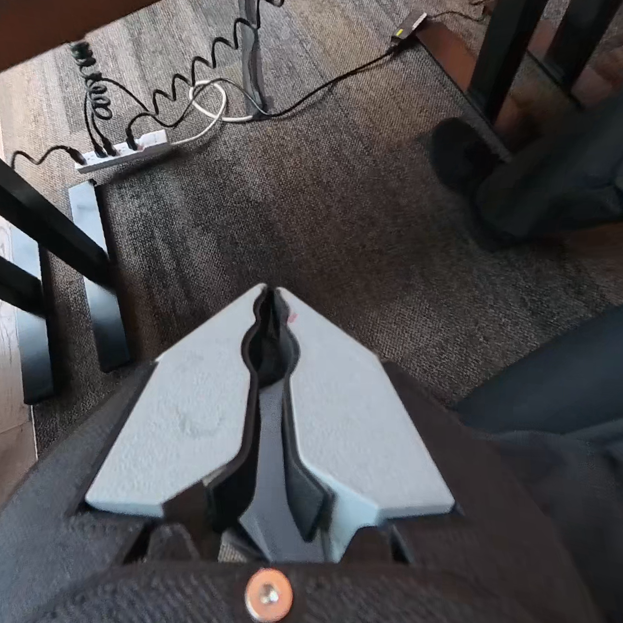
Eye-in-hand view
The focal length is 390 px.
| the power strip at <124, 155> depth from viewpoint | 1.013 m. |
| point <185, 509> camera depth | 0.062 m. |
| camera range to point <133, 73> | 1.182 m. |
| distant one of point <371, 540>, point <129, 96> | Point <129, 96>. |
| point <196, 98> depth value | 1.125 m. |
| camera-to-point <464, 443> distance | 0.078 m. |
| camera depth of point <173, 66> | 1.176 m. |
